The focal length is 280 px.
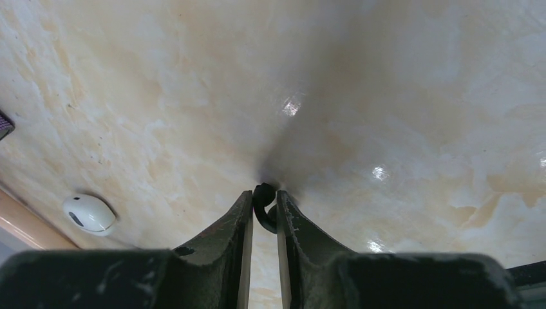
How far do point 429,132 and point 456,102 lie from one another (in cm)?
1.4

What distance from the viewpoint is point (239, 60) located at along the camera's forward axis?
0.380ft

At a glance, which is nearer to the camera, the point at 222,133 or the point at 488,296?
the point at 488,296

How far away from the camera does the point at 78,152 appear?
9.00 inches

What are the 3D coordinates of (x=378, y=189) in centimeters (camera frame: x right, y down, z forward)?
(4.9, 1.5, 12.8)

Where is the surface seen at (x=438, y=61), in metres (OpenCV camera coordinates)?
(0.052, -0.030, 0.087)

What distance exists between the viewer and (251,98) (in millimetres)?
126

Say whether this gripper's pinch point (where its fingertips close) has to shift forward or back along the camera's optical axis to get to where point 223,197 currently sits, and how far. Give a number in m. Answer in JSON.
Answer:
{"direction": "forward", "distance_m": 0.034}

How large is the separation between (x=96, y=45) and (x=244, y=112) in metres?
0.089

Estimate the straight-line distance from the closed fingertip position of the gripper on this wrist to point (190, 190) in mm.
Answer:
71

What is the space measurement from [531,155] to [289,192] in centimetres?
10.1

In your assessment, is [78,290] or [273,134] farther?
[273,134]

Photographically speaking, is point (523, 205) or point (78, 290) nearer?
point (78, 290)

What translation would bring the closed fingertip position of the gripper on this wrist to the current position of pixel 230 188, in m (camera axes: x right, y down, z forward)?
(-0.022, -0.001, 0.025)

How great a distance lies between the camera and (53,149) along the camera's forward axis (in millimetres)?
245

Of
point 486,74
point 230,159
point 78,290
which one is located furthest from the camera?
point 230,159

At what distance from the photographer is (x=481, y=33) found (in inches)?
3.11

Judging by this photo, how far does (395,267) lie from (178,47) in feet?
0.409

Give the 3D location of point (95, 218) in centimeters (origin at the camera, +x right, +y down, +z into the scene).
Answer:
(-16.6, 5.8, 25.8)

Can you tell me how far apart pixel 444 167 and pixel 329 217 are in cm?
6.5

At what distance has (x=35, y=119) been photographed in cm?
22.3

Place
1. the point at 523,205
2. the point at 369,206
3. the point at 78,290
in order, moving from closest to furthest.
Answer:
1. the point at 78,290
2. the point at 523,205
3. the point at 369,206

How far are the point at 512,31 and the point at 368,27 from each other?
0.039 meters

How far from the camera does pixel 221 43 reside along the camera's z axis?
0.114 metres

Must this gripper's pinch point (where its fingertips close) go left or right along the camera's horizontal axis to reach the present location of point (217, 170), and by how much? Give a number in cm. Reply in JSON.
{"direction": "left", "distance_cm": 3.0}

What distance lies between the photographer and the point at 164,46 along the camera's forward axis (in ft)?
0.417

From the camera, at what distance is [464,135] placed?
9.8 centimetres
